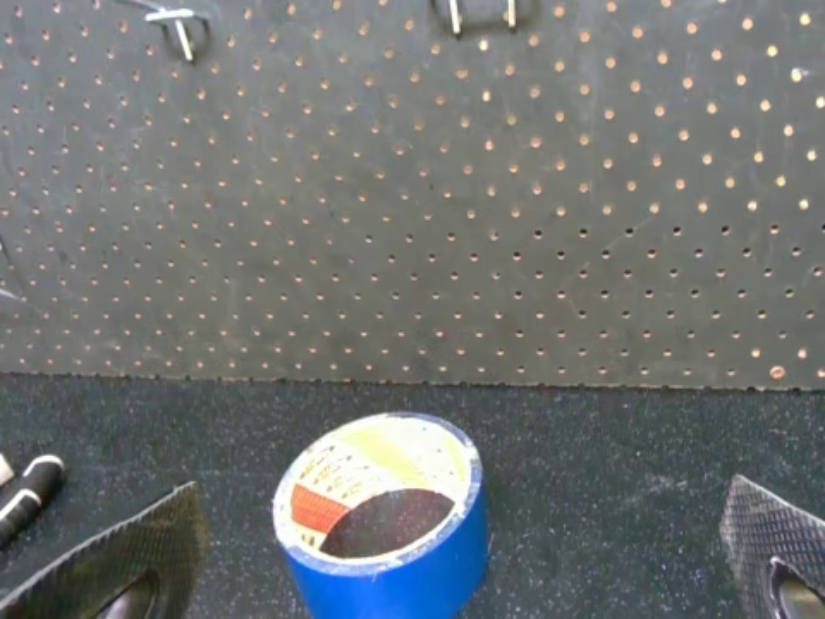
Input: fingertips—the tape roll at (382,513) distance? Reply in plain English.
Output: I estimate 8.0 in.
